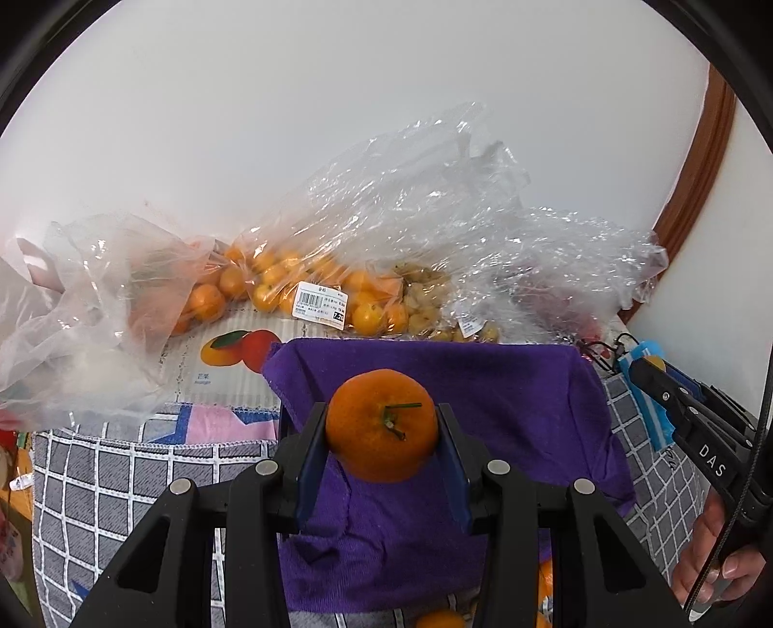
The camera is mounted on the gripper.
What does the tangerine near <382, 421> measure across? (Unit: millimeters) About 38 millimeters.
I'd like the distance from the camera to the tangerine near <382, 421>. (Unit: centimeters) About 9.2 centimeters.
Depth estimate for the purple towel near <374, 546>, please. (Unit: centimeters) About 17.4 centimeters.
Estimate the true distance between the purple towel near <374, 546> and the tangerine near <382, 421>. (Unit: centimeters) About 14.8 centimeters.
